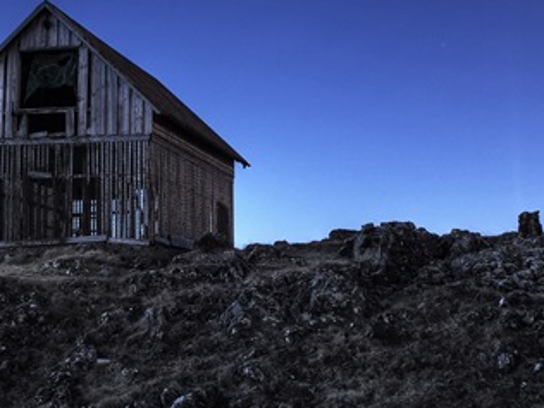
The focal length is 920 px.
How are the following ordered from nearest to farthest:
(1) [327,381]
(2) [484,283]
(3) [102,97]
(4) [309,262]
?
(1) [327,381] → (2) [484,283] → (4) [309,262] → (3) [102,97]

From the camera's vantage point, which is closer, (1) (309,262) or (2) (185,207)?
(1) (309,262)

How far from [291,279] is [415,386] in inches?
256

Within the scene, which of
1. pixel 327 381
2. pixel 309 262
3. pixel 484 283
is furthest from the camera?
pixel 309 262

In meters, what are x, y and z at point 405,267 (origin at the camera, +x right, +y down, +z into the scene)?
(3.68, 1.75, 25.47)

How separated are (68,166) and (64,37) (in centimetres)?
481

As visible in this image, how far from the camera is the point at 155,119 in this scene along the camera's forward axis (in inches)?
1319

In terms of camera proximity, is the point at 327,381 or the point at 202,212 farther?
the point at 202,212

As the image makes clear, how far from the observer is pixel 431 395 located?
1827 centimetres

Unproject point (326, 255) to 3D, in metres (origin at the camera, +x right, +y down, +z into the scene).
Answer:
(1.68, 1.59, 28.56)

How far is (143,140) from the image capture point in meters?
33.1

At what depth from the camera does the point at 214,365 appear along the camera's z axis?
825 inches

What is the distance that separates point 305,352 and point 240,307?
2897 mm

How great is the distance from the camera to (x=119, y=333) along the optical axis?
2352 cm

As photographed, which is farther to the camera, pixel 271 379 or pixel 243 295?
pixel 243 295

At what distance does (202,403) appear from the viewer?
62.7 feet

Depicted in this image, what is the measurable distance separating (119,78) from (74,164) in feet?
12.1

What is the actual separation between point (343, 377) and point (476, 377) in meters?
2.75

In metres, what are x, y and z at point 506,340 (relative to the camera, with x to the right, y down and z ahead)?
(5.03, 2.90, 19.85)

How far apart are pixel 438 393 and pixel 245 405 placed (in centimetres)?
393

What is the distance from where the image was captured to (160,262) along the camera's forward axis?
30.7m

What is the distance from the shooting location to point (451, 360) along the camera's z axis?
19573mm

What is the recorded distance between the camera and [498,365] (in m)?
19.0
